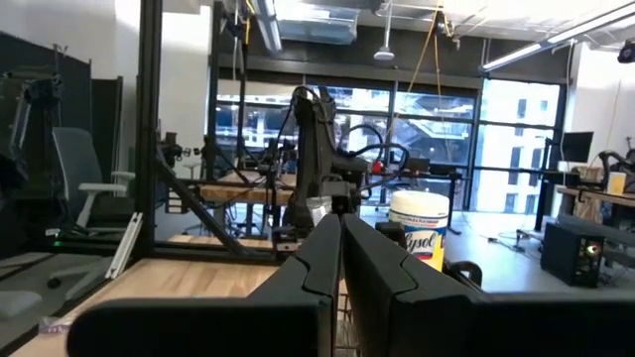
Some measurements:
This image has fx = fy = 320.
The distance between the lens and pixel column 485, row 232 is 4.09 m.
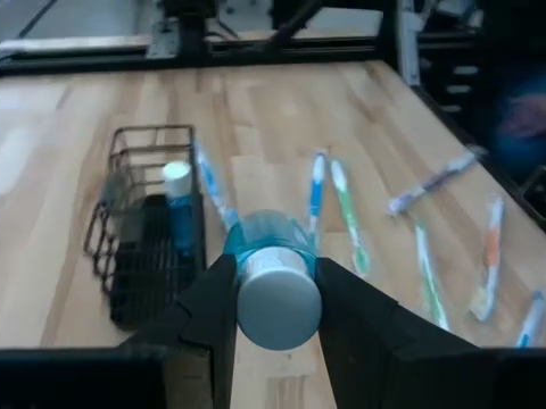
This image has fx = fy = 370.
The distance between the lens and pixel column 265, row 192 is 0.50 m.
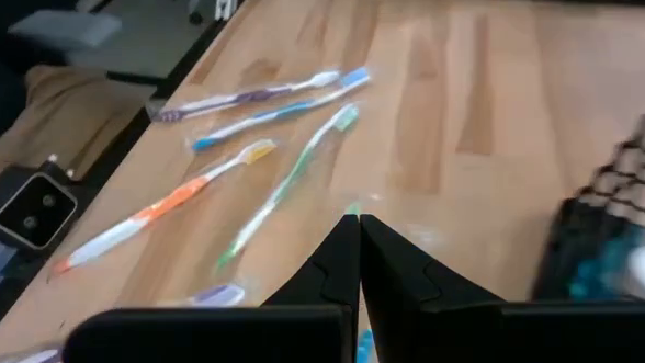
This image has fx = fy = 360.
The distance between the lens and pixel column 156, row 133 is 0.33 m.
